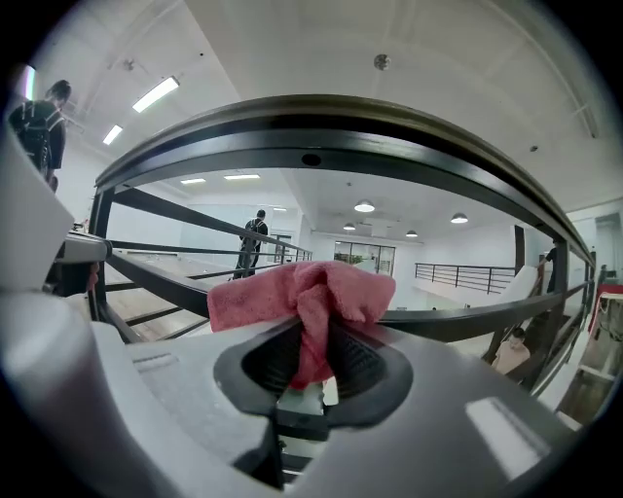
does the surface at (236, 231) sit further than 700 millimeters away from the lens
yes
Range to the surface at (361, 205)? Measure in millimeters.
Maybe 3295 millimeters.
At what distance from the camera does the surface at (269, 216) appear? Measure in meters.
4.670 meters, roughly.
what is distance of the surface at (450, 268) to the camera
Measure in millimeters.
It's about 4377 millimeters away.
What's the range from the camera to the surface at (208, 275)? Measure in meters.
0.887 meters, roughly.
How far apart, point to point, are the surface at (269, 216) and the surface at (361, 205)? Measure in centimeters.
296.6 centimeters
